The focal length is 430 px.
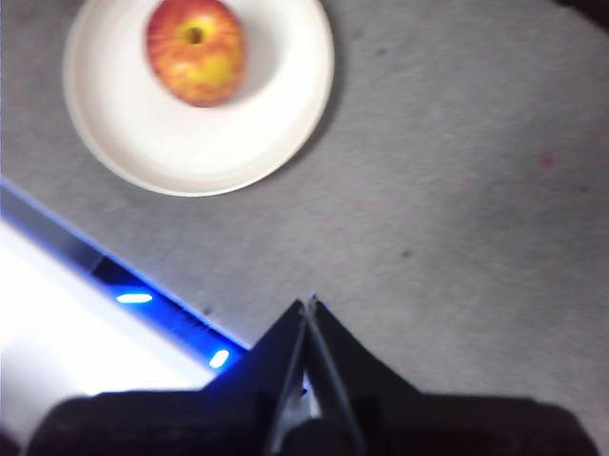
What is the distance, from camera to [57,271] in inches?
13.58

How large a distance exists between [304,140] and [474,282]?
174 millimetres

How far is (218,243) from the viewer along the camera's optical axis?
1.131 feet

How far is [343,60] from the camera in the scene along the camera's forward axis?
35.1cm

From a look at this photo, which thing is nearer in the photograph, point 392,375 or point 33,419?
point 392,375

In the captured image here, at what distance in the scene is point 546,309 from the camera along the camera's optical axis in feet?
1.104

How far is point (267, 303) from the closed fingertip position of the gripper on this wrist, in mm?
213

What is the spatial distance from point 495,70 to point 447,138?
67 millimetres

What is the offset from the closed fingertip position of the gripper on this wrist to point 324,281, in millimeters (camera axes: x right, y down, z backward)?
(10, 18, -208)

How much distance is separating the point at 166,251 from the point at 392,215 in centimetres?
18.4

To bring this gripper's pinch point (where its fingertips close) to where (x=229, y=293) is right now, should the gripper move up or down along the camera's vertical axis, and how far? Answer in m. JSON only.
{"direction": "down", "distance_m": 0.027}

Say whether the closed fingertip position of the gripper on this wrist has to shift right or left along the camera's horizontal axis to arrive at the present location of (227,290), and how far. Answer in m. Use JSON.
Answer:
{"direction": "left", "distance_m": 0.067}

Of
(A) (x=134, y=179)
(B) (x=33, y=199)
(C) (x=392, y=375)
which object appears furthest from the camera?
(B) (x=33, y=199)

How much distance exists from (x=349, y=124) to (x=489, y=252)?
5.92 inches

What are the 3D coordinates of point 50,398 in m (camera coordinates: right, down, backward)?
(-0.205, 0.136, -0.338)

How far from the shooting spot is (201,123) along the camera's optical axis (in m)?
0.347

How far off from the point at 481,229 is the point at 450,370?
113 millimetres

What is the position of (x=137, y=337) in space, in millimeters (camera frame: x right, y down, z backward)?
(-138, 88, -342)

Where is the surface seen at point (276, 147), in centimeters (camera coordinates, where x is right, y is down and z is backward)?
(-2.8, -6.3, -34.1)

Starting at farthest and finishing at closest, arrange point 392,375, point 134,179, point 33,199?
point 33,199 → point 134,179 → point 392,375

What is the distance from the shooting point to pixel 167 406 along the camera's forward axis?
5.5 centimetres

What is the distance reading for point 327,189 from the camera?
1.133 ft

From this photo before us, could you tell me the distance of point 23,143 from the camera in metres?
0.351

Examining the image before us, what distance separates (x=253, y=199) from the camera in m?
0.346

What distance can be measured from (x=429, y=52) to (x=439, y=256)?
16.5 centimetres
